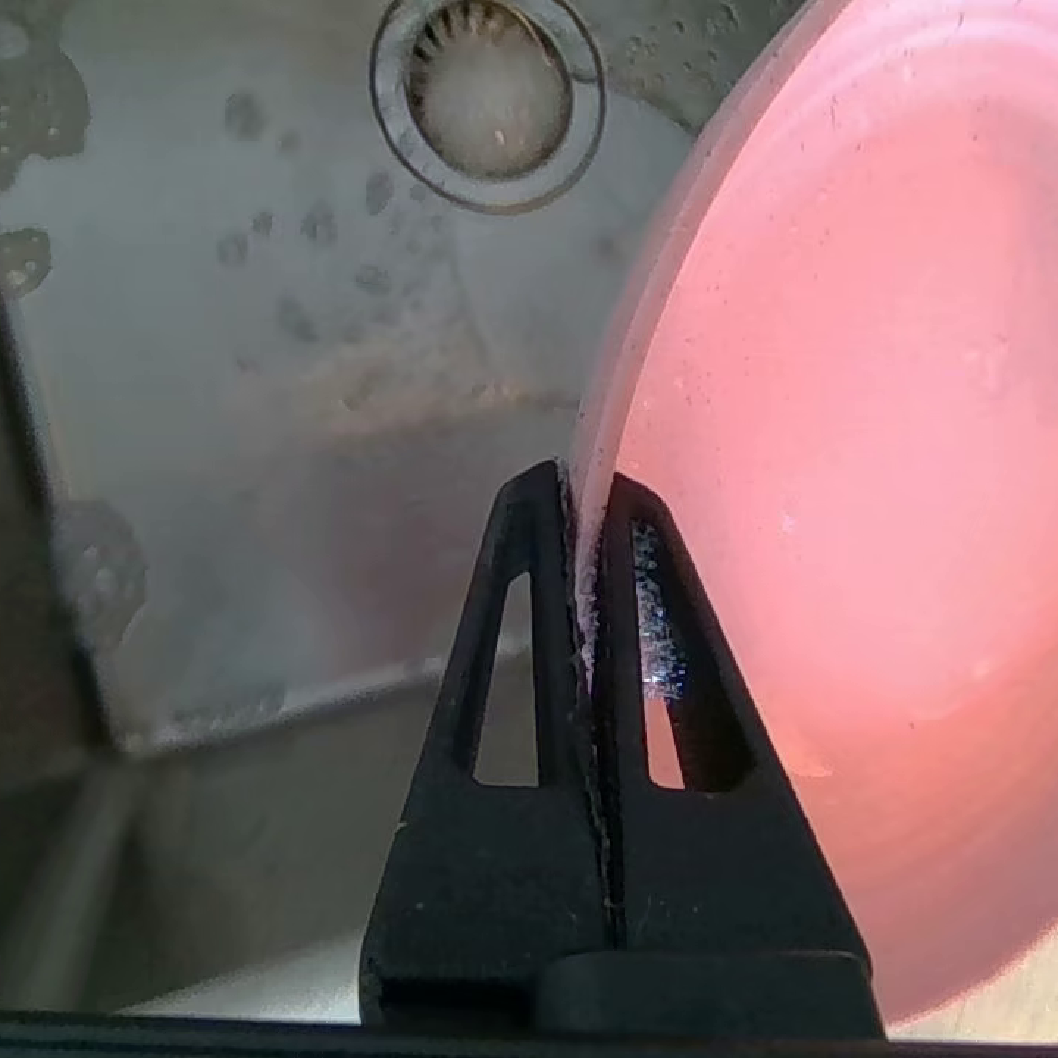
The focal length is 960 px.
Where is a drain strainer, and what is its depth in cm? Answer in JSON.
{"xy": [488, 68], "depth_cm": 46.1}
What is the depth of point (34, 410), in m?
0.402
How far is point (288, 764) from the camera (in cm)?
42.9
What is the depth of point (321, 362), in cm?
44.0
